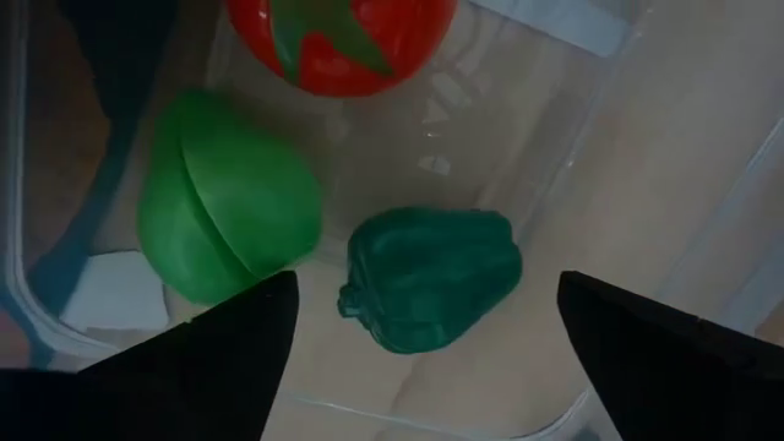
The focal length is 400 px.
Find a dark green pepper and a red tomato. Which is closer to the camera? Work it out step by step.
Dark green pepper: at (429, 278), depth ≈ 11.7 cm
Red tomato: at (337, 41), depth ≈ 8.2 cm
Comparison: 8.2 < 11.7
Answer: red tomato
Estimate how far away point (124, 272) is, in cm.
15.1
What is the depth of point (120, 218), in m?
0.14
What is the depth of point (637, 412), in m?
0.08
